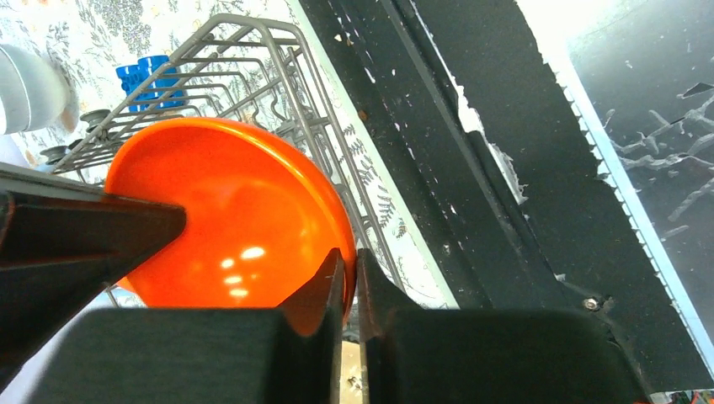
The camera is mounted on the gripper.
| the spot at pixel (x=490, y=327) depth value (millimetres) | 33 |
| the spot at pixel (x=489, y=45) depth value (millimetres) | 249 |
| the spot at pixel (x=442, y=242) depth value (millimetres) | 322 |
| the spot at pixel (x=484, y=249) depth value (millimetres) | 301 |
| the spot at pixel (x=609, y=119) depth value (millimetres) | 230 |
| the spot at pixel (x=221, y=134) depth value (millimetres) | 139 |
